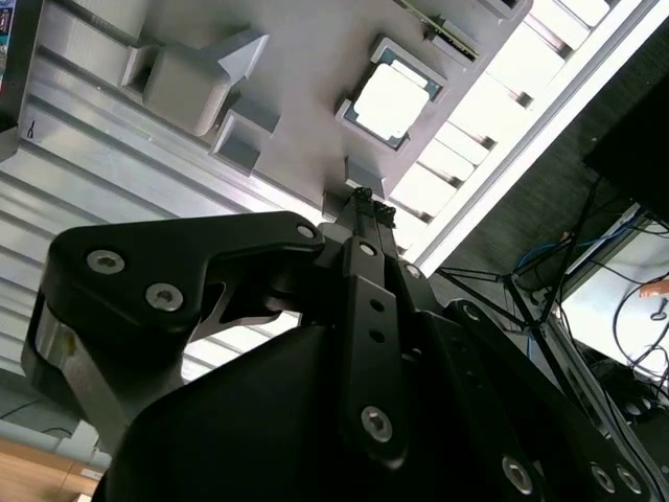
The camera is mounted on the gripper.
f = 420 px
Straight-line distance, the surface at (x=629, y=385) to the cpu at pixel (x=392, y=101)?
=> about 1.85 m
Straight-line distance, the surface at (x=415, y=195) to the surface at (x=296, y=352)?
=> about 0.29 m
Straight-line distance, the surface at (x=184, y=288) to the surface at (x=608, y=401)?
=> about 1.22 m
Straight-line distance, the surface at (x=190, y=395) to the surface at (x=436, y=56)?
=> about 0.29 m
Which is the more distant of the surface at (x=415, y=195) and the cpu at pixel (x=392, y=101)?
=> the surface at (x=415, y=195)
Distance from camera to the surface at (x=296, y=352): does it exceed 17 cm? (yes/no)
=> no
